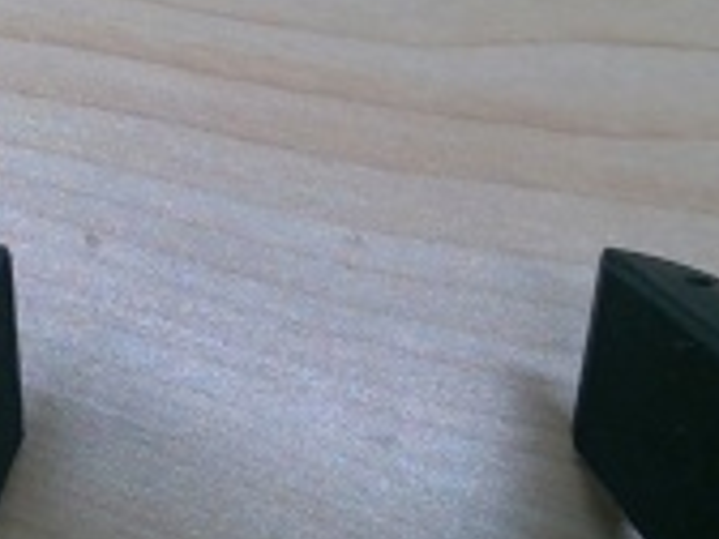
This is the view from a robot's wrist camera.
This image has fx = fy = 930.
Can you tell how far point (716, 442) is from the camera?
3.1 in

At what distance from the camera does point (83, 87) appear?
5.2 in

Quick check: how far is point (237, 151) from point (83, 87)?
1.0 in

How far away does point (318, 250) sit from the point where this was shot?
4.9 in

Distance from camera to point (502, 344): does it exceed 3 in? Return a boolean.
true

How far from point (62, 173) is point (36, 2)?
1.2 in

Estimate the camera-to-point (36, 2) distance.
5.4 in

